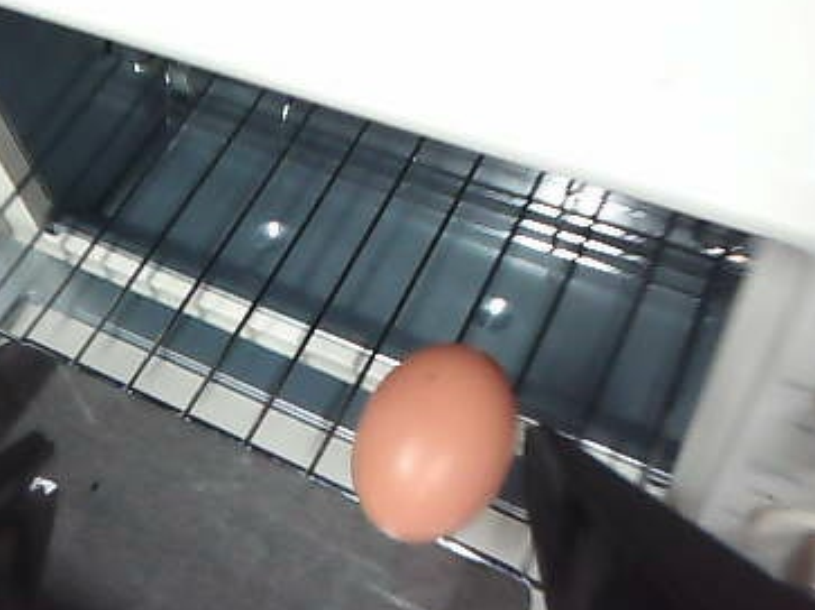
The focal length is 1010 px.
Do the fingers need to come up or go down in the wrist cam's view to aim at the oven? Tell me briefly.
Up from the camera's view.
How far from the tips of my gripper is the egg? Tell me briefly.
13.9 centimetres from the fingertips.
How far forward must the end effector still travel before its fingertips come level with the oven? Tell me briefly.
13.8 centimetres ahead.
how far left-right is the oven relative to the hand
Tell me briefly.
Best guess: 0.8 centimetres right.
